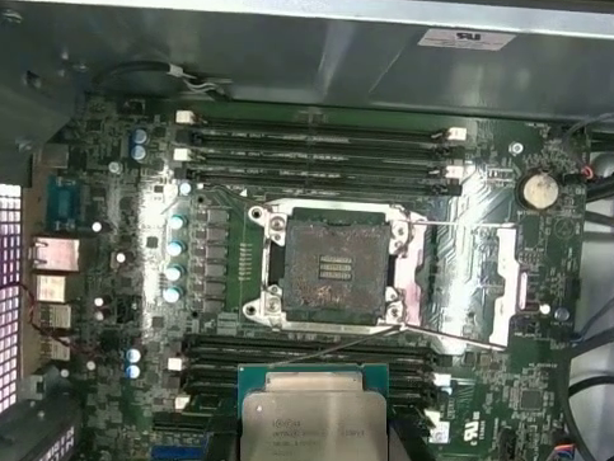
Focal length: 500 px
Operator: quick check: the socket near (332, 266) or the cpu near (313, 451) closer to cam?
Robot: the cpu
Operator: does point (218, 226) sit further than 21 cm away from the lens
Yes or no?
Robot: yes
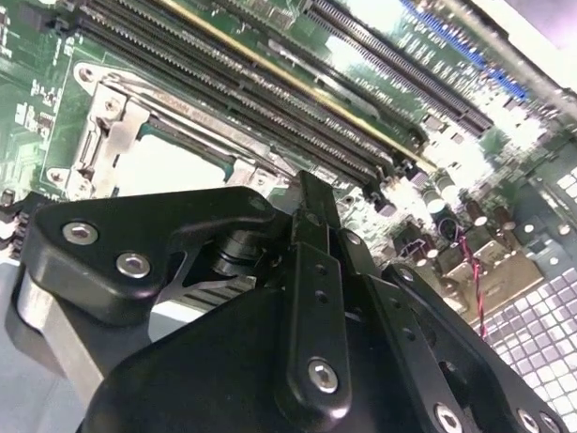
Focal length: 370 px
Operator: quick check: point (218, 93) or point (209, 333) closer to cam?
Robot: point (209, 333)
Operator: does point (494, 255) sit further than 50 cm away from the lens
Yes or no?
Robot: no
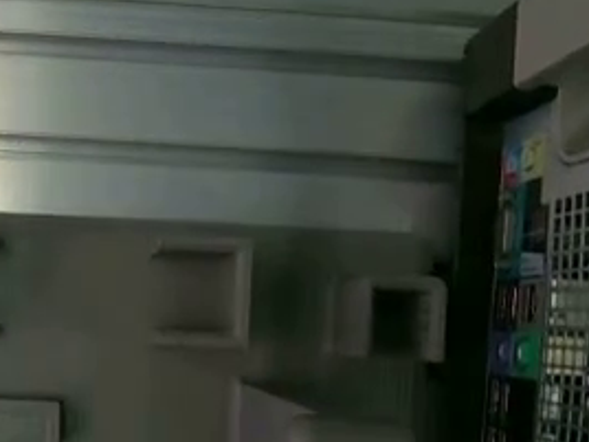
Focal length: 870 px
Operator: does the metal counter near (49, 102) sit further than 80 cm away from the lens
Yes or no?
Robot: no
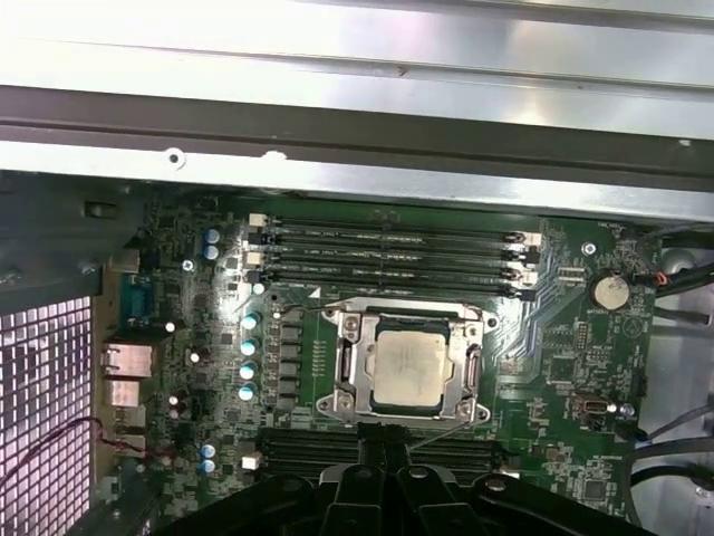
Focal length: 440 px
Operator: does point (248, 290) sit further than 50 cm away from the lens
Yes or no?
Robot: no
